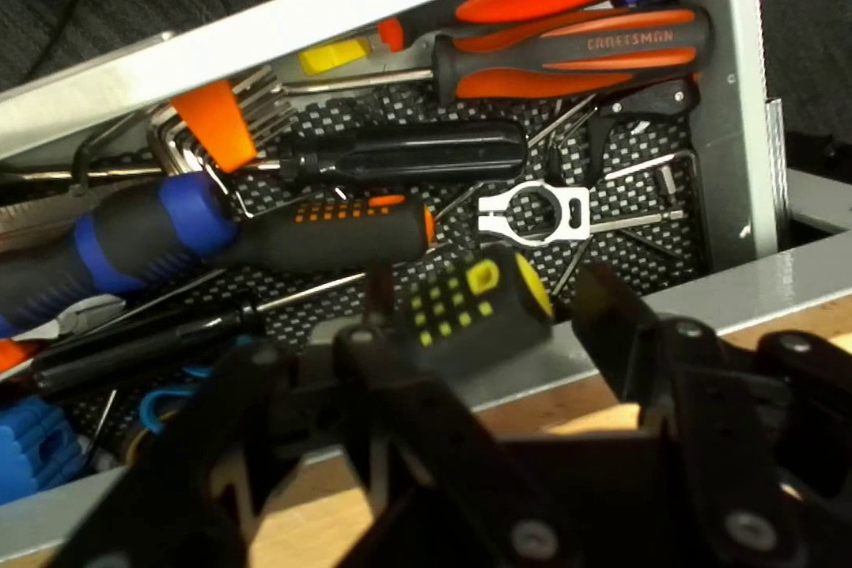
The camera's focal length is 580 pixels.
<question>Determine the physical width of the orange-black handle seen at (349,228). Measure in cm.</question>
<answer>3.3 centimetres</answer>
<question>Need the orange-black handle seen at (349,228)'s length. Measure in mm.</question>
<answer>100 millimetres</answer>
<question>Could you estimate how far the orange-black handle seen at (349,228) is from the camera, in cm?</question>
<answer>27.3 centimetres</answer>
